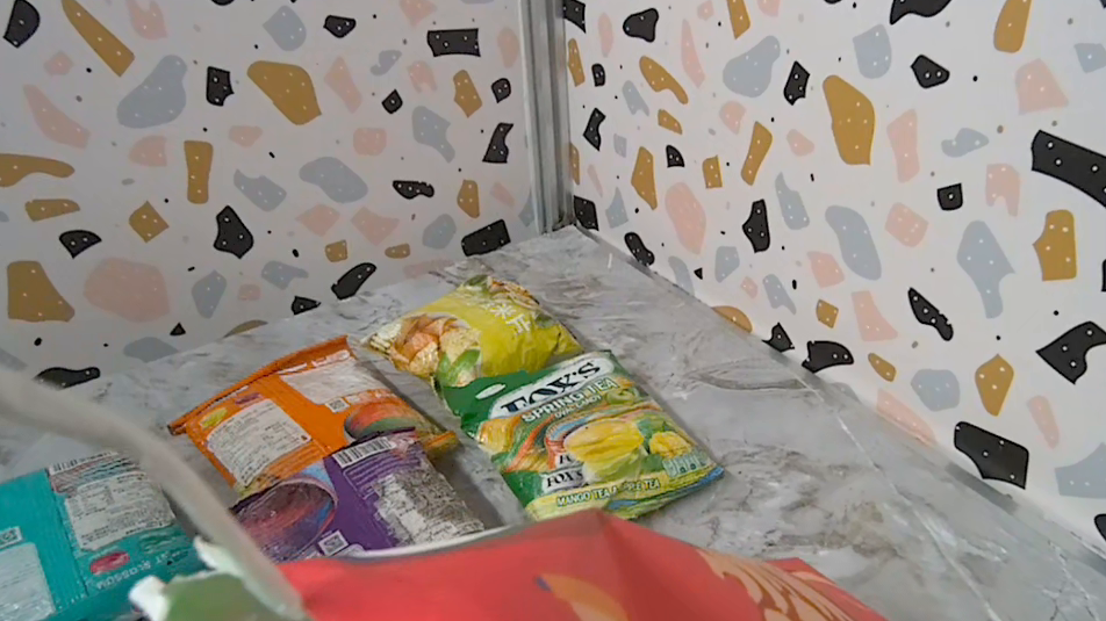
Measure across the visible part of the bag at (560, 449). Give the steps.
True size ≈ 10.8 cm
Edge pixels: (510, 487), (640, 389)
Size in the image = sqrt((640 - 510)^2 + (487 - 389)^2) = 163 px
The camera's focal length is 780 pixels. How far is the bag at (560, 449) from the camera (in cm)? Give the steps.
Depth = focal length * true size / size in the image = 780 * 10.8 / 163 = 51.7 cm
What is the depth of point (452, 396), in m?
0.541
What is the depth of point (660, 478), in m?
0.488
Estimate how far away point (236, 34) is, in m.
0.633
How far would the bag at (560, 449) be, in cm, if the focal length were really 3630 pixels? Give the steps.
Depth = focal length * true size / size in the image = 3630 * 10.8 / 163 = 240.5 cm
